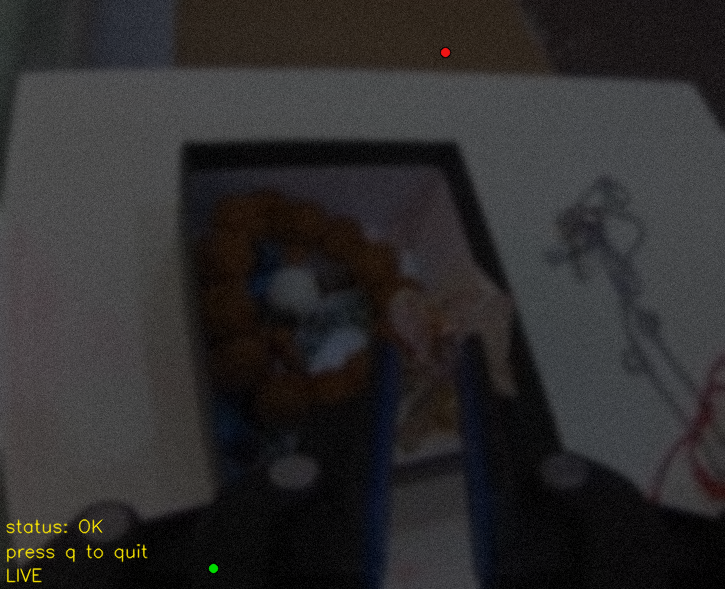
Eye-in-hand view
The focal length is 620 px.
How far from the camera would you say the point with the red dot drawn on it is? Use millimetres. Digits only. 1012
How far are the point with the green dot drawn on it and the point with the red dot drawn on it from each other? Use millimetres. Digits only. 1065
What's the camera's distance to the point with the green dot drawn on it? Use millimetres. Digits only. 63
